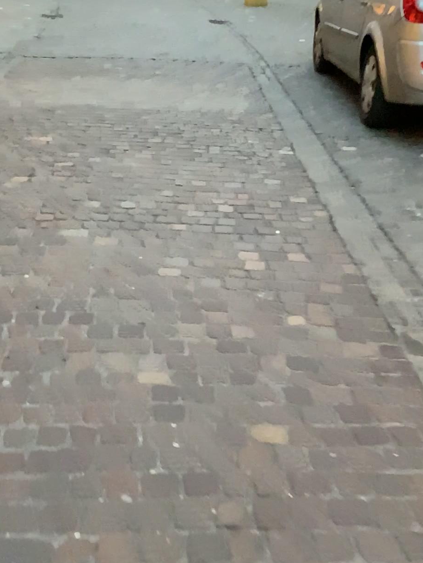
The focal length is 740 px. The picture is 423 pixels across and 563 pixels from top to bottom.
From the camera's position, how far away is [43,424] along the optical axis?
2.15 meters

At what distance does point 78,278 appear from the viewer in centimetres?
309

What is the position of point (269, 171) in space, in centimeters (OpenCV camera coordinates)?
(36, -68, 461)

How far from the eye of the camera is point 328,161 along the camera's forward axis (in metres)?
4.88

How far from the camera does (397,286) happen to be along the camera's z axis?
3.14 meters

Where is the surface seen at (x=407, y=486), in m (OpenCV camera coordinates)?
(0.53, 0.55, 1.94)

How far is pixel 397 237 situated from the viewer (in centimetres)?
367

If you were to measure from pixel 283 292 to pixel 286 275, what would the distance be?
0.59 ft

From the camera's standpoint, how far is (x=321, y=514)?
1.83m

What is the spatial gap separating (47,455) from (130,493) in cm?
29

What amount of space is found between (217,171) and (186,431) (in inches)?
105

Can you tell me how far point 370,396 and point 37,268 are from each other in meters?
1.56

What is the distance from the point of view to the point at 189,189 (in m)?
4.25

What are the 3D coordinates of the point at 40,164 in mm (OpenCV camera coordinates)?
(-1055, -720, 4621)

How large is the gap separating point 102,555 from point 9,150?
3.72 m

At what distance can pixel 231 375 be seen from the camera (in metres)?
2.43

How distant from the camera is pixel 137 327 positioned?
2712 mm
